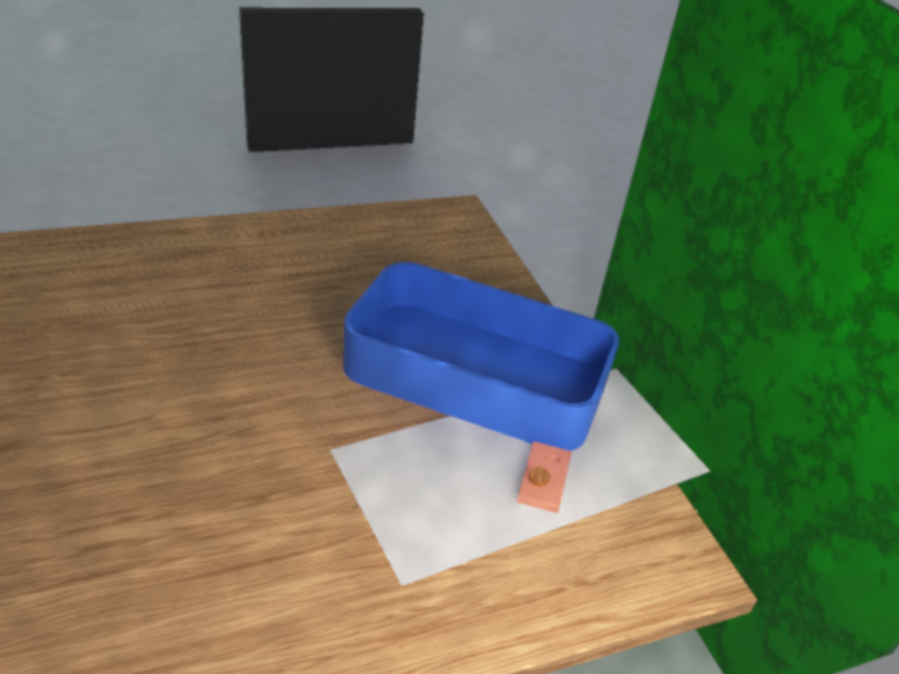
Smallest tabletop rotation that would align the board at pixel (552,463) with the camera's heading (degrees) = 10
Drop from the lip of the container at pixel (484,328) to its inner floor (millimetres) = 75
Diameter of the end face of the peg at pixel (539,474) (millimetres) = 26
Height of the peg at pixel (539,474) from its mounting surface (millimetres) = 8
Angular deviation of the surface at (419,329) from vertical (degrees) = 90
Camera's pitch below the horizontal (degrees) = 39
